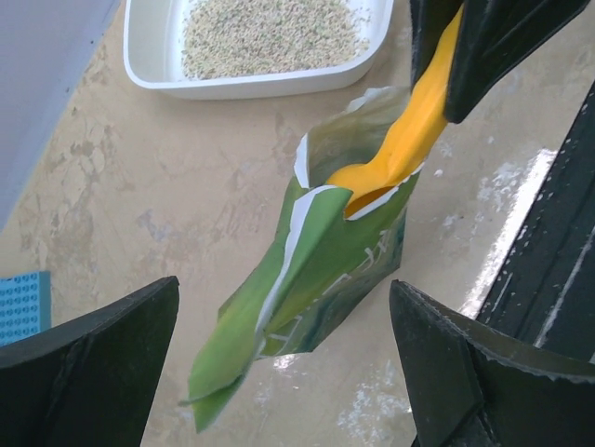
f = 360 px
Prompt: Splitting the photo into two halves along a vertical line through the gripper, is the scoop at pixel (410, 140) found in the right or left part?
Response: Right.

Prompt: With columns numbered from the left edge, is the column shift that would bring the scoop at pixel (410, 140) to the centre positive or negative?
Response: Negative.

